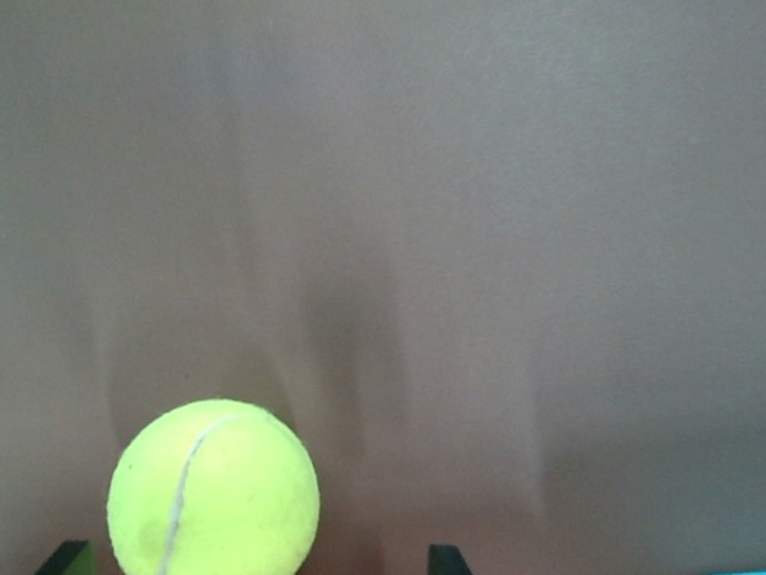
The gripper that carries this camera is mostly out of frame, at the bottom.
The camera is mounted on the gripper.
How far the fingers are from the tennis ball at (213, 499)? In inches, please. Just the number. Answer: 1.0
